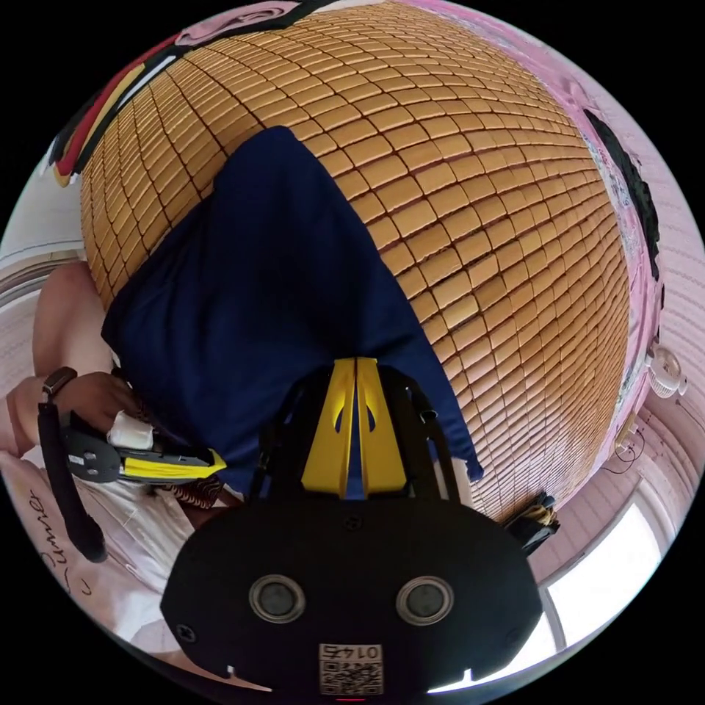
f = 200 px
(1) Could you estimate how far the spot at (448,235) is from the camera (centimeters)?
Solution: 14.2 centimeters
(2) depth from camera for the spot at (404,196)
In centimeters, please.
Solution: 13.0 centimeters
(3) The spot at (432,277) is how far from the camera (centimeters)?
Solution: 15.4 centimeters
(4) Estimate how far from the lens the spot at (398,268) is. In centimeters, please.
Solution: 15.0 centimeters
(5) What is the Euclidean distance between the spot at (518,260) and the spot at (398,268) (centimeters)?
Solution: 12.8 centimeters
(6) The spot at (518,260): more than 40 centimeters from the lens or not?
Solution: no
